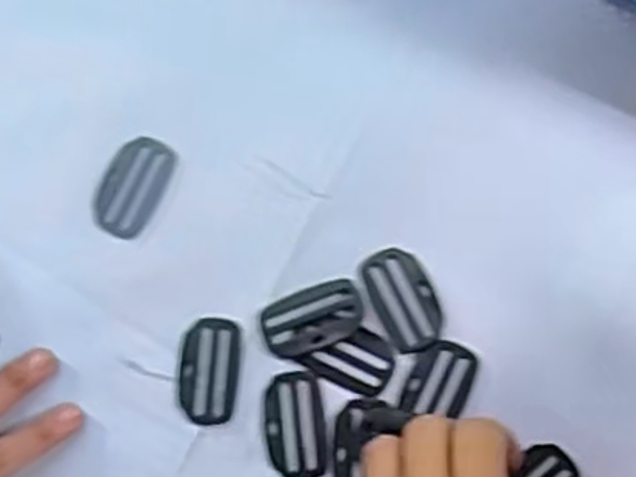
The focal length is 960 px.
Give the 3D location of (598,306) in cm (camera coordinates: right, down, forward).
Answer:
(12.0, 2.9, 40.4)

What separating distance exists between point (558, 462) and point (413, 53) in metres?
0.19

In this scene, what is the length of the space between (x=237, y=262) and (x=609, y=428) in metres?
0.18

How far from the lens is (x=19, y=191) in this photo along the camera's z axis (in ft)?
1.51

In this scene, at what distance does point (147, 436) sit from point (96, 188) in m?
0.12

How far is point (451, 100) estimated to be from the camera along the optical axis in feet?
1.41

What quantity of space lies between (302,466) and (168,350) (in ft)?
0.26

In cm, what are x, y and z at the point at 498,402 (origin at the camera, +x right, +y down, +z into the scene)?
(7.8, 7.1, 40.8)

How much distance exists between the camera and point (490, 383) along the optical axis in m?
0.41

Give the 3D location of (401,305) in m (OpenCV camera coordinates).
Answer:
(0.037, 0.029, 0.419)

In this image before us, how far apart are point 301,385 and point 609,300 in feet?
0.46

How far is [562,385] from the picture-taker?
0.40 metres

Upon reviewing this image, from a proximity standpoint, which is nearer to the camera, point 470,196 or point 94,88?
point 470,196

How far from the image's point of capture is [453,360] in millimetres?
412

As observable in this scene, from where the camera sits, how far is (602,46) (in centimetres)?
42.0

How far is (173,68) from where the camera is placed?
18.08 inches

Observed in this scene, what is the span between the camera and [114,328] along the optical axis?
1.451ft

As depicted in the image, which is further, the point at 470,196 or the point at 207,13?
the point at 207,13

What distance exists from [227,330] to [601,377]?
16.5cm

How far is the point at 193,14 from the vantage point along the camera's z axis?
1.516 feet
